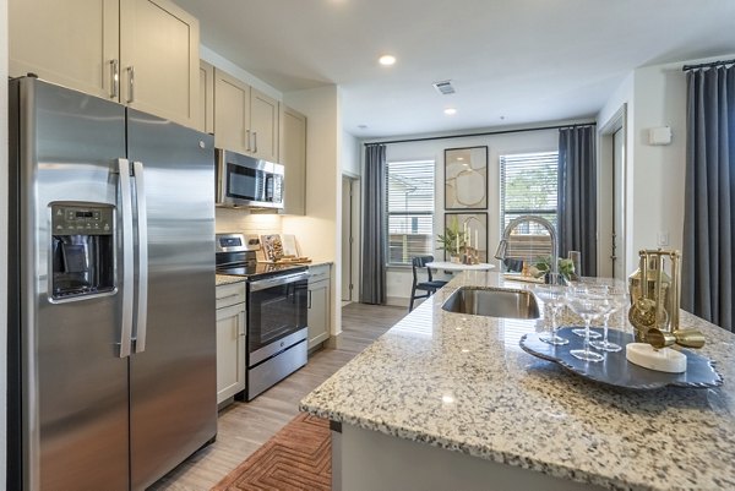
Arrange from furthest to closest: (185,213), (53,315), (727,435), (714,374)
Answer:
(185,213) → (53,315) → (714,374) → (727,435)

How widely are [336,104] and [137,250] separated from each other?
2783 millimetres

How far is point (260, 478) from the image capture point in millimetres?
1831

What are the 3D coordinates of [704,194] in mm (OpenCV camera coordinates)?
(2770, -422, 3033)

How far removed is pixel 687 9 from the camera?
2.45m

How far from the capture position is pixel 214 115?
2727 millimetres

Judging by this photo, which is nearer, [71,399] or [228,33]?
[71,399]

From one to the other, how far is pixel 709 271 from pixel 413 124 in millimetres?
3626

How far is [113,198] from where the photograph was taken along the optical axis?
148cm

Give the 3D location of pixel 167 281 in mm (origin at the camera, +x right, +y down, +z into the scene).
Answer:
(-936, 166, 1728)

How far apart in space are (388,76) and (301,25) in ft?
3.73

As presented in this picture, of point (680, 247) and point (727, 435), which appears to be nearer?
point (727, 435)

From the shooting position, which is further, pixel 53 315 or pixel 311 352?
pixel 311 352

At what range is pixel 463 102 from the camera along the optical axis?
430 centimetres

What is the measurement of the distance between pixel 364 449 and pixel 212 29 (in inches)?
120

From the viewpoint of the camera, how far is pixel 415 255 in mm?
5965

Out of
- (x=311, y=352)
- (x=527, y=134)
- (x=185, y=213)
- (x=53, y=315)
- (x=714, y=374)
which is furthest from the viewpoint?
(x=527, y=134)

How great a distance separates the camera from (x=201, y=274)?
6.35ft

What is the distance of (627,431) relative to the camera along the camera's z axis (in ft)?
2.10

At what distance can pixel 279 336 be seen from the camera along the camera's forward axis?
9.68 ft

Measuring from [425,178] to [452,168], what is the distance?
0.45 meters

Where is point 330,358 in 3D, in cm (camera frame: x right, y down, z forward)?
(-36, 109, 357)

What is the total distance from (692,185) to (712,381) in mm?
3166
